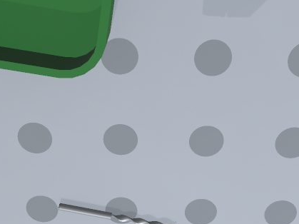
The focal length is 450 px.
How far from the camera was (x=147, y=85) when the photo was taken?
0.20m

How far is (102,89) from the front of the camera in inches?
8.10

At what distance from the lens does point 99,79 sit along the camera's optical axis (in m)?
0.20

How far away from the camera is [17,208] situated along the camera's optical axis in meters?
0.23

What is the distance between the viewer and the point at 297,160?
22.0 centimetres

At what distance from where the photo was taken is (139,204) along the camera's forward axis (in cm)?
23.1

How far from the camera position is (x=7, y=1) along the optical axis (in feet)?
0.61

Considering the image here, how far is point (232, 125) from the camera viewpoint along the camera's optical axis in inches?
8.37

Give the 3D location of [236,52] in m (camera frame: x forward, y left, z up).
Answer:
(0.199, -0.038, 0.026)

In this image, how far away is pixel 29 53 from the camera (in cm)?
19.2

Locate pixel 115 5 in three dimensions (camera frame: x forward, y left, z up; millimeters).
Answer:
(191, 15, 45)
